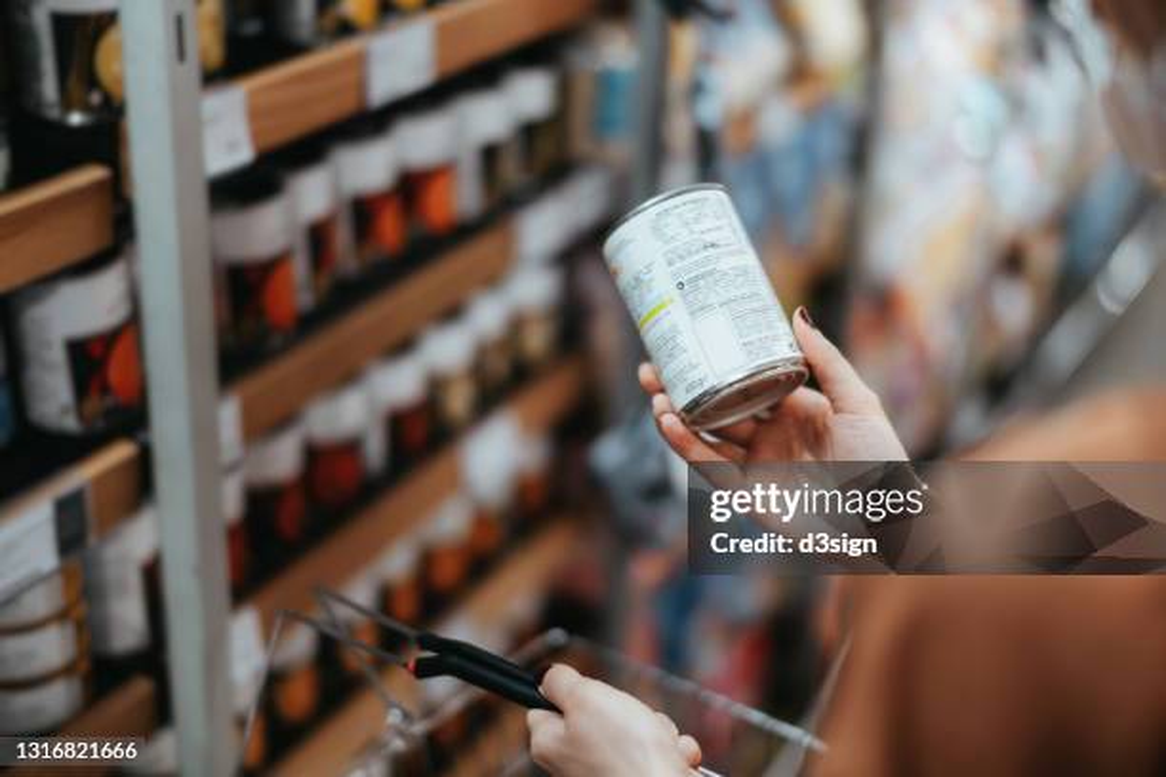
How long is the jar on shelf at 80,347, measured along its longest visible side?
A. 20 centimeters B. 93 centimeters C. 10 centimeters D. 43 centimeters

C

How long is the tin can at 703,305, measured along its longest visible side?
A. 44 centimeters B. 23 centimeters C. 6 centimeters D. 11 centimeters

D

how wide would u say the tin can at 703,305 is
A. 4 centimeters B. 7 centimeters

B

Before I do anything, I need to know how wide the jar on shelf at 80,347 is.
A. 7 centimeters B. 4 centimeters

A

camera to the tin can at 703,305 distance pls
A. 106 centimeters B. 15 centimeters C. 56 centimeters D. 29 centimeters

A

